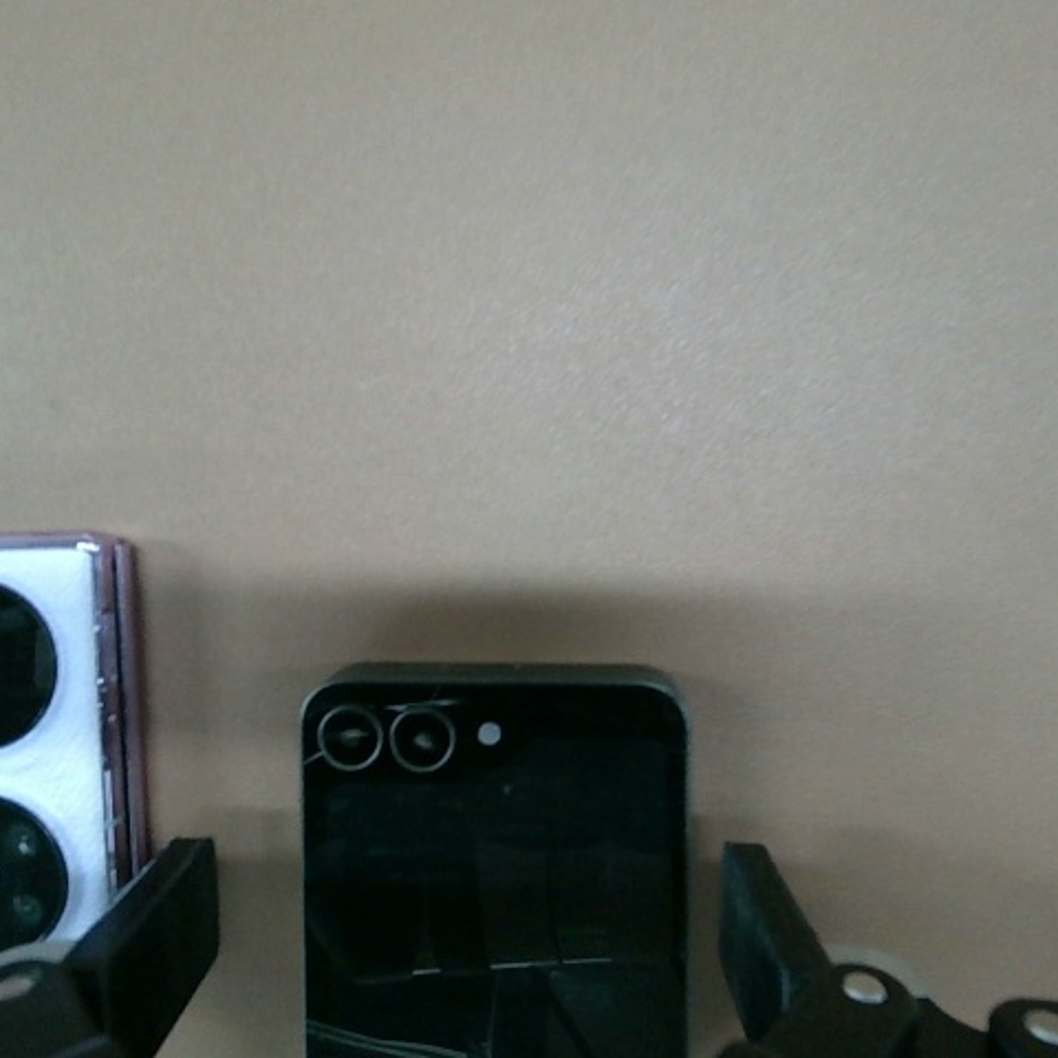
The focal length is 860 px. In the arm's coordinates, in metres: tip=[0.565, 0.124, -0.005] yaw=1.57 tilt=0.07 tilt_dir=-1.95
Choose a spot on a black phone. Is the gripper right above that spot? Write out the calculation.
Black phone: pixel (497, 814)
Going straight down, the gripper lands at: (471, 861)
Offset right in the image ≈ 0.007 m
Offset up in the image ≈ 0.013 m
Image right, in the arm's axes = (cos(yaw), sin(yaw)) = (cos(1.57), sin(1.57)) = (0.001, 1.000)
Image up, in the arm's axes = (-sin(yaw), cos(yaw)) = (-1.000, 0.001)
Move = offset right × image right + offset up × image up = 0.007 × (0.001, 1.000) + 0.013 × (-1.000, 0.001) = (-0.013, 0.007) m
Goal = tip + move = (0.565, 0.124) + (-0.013, 0.007) = (0.552, 0.131) m
Length of the move = √((-0.013)² + 0.007²) = 0.015 m
Lined up (within 0.02 m)? 0.015 < 0.02, so yes
